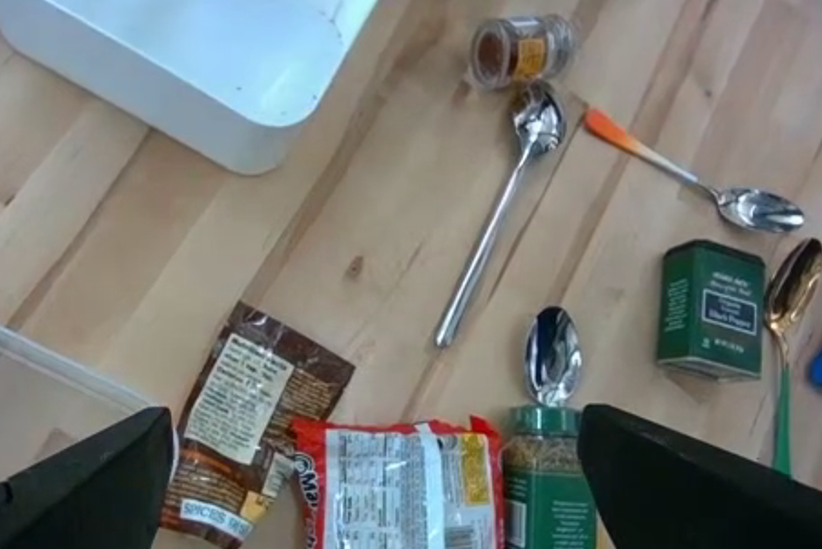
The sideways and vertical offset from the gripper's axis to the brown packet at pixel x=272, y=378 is 3.9 cm to the left and 8.2 cm down.
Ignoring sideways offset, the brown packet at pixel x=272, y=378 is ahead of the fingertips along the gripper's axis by 19.9 cm.
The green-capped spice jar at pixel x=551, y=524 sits 24.8 cm from the gripper's fingertips.
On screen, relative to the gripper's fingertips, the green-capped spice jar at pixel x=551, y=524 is lower.
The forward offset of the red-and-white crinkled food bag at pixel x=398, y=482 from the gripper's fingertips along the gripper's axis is 16.7 cm.
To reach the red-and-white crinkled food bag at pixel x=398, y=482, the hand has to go right.
